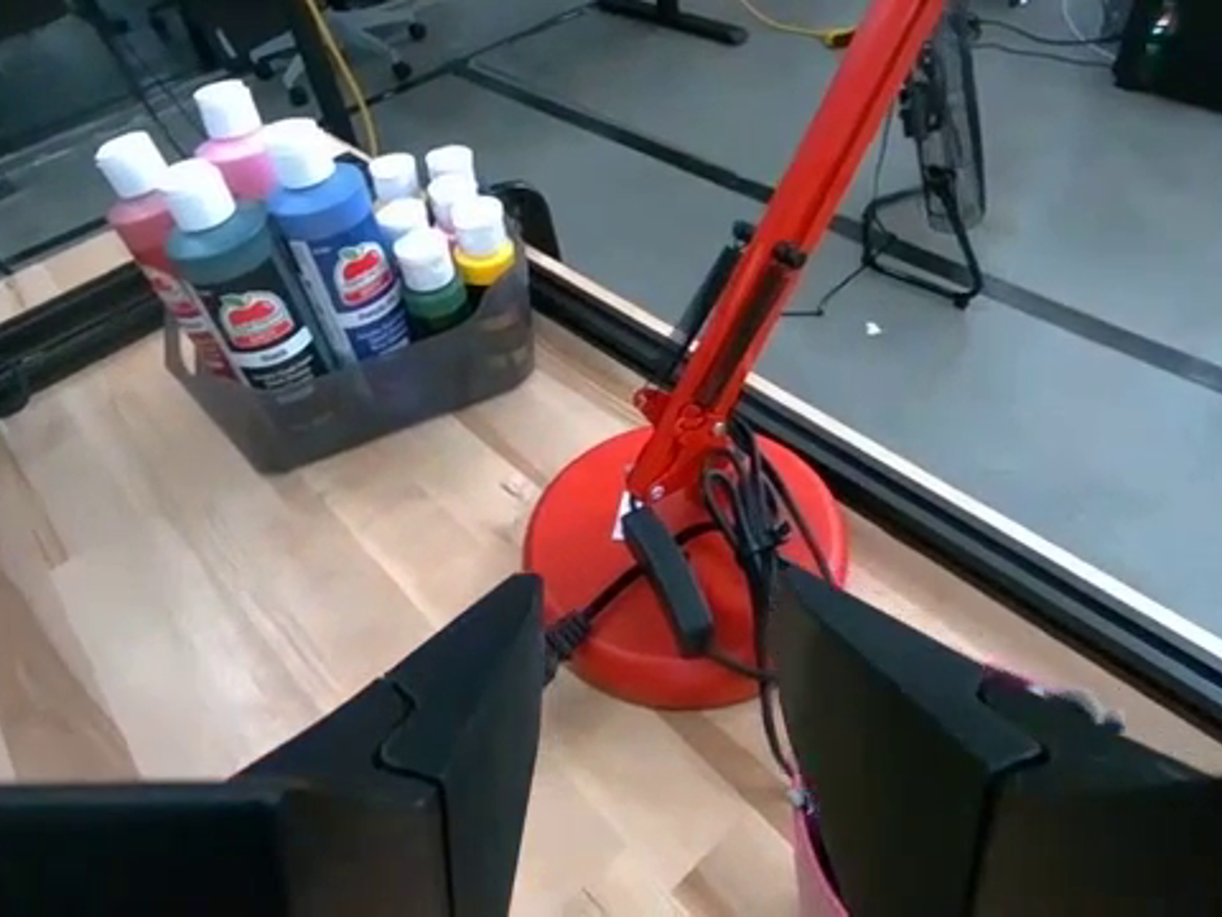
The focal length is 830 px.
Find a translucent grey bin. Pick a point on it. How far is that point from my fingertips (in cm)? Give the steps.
Where the fingertips would meet: at (671, 599), depth ≈ 10.9 cm
Translucent grey bin: at (459, 368), depth ≈ 46.6 cm
Forward = object depth - fingertip depth = 46.6 - 10.9 = 35.7 cm
Right of the fingertips ≈ -8.5 cm
Down from the fingertips ≈ -6.9 cm
Distance = sqrt(forward^2 + right^2 + down^2) = sqrt(35.7^2 + (-8.5)^2 + (-6.9)^2) = 37.3 cm
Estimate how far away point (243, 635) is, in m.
0.397
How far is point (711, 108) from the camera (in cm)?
255.3
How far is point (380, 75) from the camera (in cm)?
298.6
